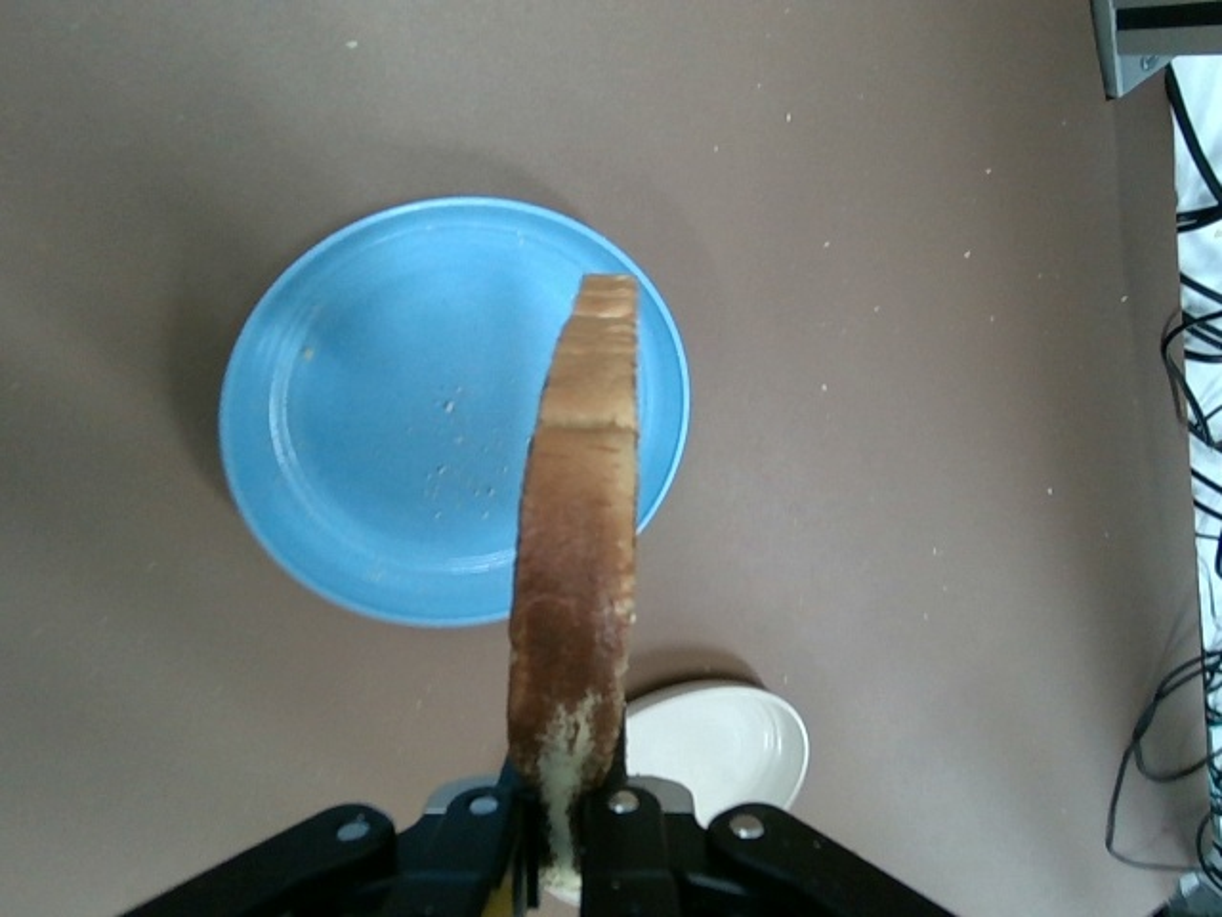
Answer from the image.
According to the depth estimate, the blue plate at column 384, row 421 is 322 millimeters from the camera.
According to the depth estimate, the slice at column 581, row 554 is 114 millimeters from the camera.
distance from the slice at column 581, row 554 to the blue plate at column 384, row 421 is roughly 232 millimeters
